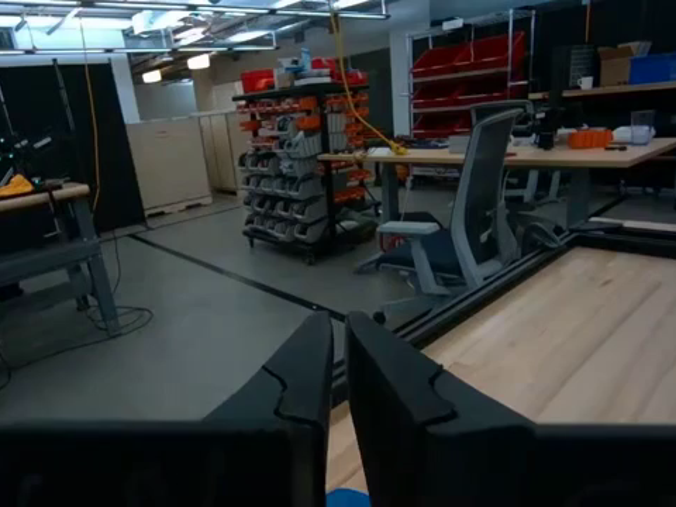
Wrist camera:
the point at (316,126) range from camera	3.12 meters
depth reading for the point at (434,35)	4.55 meters
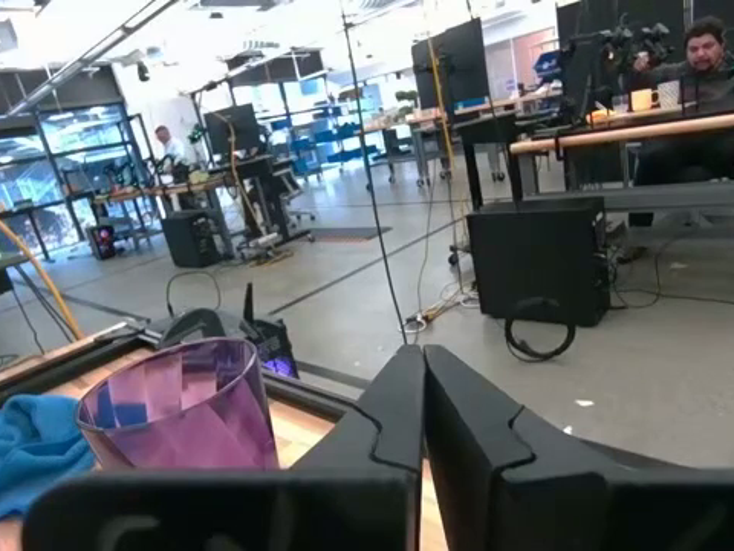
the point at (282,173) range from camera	4.88 meters
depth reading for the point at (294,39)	5.44 meters
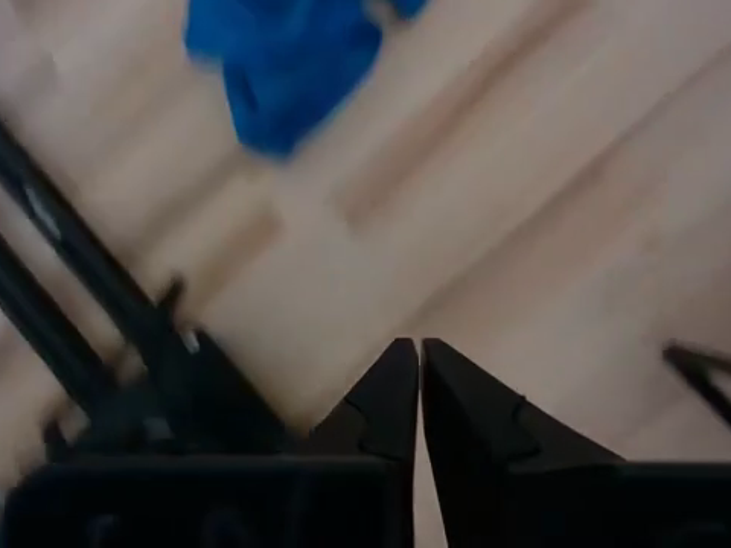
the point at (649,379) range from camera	0.29 meters
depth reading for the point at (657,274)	0.29 meters
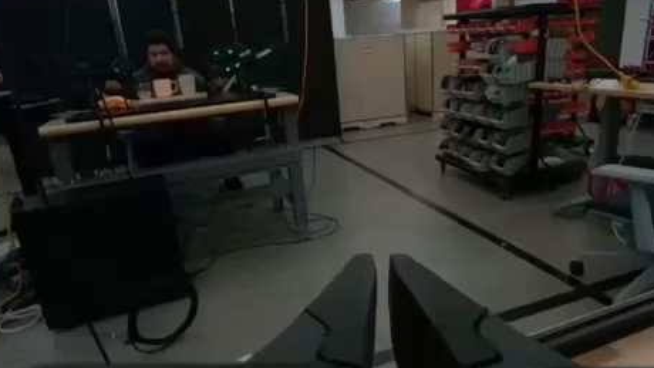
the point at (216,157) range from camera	2.61 meters
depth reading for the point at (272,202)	3.26 meters
